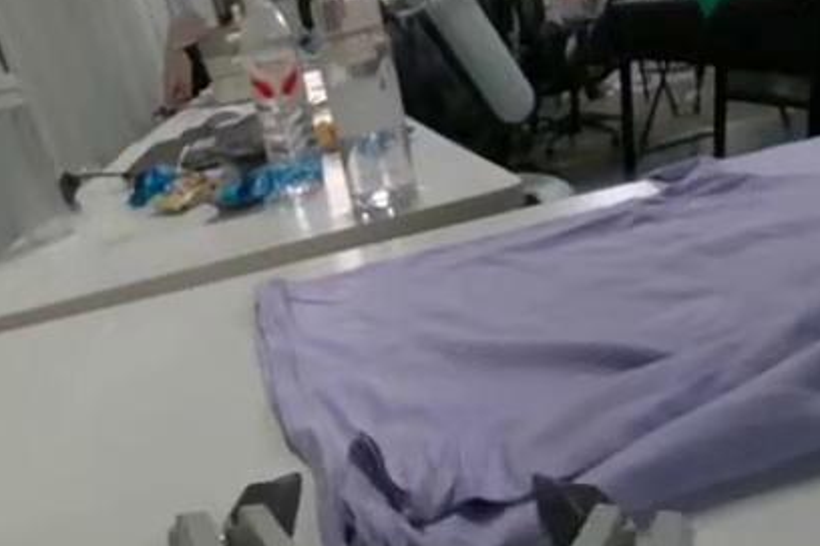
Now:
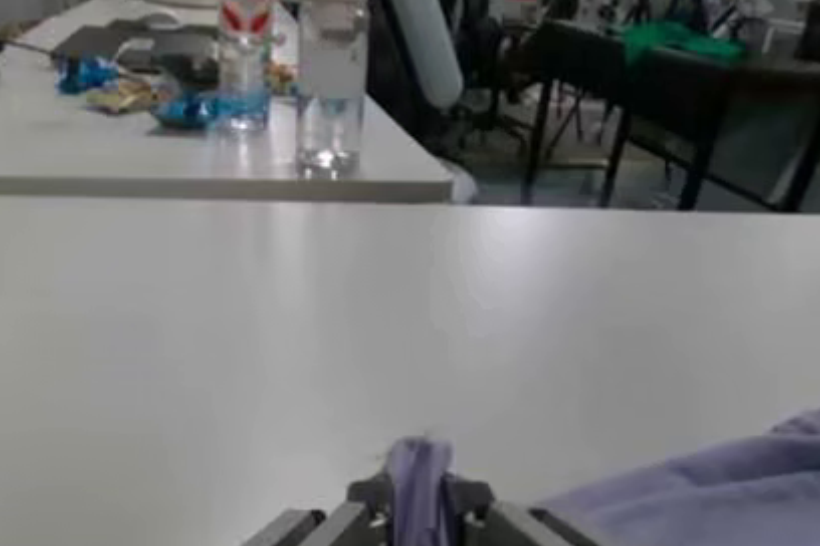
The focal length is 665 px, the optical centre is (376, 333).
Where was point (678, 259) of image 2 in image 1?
[811, 197]
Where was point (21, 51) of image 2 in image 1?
[98, 180]
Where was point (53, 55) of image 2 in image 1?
[126, 175]
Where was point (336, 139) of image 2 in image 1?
[385, 175]
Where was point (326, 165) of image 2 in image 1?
[383, 204]
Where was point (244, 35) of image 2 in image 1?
[276, 100]
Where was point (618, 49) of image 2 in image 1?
[693, 7]
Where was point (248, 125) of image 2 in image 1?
[303, 188]
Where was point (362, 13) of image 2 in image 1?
[382, 38]
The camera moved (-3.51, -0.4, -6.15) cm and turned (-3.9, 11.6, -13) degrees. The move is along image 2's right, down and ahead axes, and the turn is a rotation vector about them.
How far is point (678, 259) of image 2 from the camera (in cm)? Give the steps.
Same point in image 1: (811, 197)
Lens distortion: small
Corrected for the turn = (811, 197) rotated by (3.9, -11.6, 13) degrees = (665, 244)
Disparity in y = 244 - 259 = -15 px
Pixels from centre = 244 - 333 = -89 px
Depth = (focal length * move down - pixels from centre * move ahead) / disparity = (665 * (-0.4) - (-89) * (-6.15)) / (-15) = (-266 - 547.35) / (-15) = -813.35 / (-15) = 54.2 cm
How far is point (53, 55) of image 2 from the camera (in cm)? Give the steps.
Same point in image 1: (126, 175)
Lens distortion: small
Corrected for the turn = (126, 175) rotated by (3.9, -11.6, 13) degrees = (5, 32)
Disparity in x = 5 - 53 = -48 px
Pixels from centre = 5 - 376 = -371 px
Depth = (focal length * move right - pixels from centre * move ahead) / disparity = (665 * (-3.51) - (-371) * (-6.15)) / (-48) = (-2334.15 - 2281.65) / (-48) = -4615.8 / (-48) = 96.2 cm
